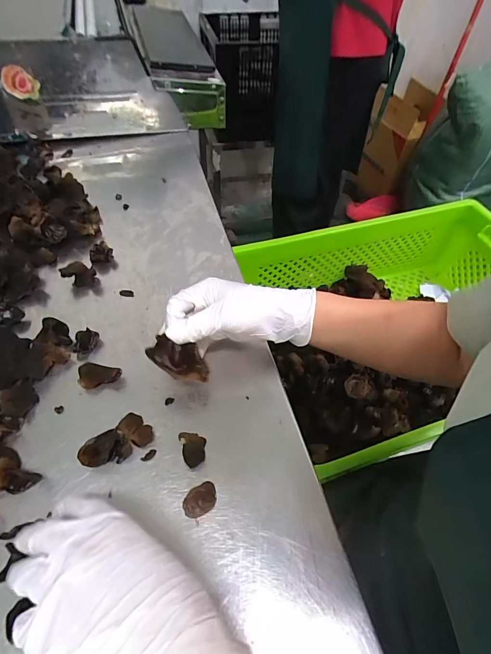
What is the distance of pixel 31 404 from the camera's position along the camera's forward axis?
0.367m

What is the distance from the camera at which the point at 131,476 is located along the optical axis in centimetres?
33.1

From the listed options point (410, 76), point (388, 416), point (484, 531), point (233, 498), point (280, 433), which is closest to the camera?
point (484, 531)

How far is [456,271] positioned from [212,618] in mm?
804

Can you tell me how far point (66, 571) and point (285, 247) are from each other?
567 millimetres

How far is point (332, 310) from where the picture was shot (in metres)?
0.367

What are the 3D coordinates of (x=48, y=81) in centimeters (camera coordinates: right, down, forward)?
(-34.4, -43.0, 61.8)

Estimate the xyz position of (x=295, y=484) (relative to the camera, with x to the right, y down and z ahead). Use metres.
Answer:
(0.047, 0.150, 0.336)

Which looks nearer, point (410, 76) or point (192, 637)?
point (192, 637)

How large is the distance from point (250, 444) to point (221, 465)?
36mm

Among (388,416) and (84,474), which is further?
(388,416)

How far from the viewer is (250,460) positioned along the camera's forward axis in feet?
1.138

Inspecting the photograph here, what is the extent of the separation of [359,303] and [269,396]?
140mm

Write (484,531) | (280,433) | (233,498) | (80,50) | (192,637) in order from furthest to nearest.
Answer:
(80,50) → (280,433) → (233,498) → (484,531) → (192,637)

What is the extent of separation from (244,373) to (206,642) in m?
0.253

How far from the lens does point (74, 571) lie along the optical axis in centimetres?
20.2

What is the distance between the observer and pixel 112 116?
2.251 feet

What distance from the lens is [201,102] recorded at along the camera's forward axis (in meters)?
0.741

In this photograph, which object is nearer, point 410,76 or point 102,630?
point 102,630

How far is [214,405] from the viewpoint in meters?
0.376

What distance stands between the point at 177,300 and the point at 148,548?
21.7 cm

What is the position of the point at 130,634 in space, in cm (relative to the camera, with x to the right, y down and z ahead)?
(-5.7, 15.2, 17.4)

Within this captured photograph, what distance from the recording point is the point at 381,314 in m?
0.373
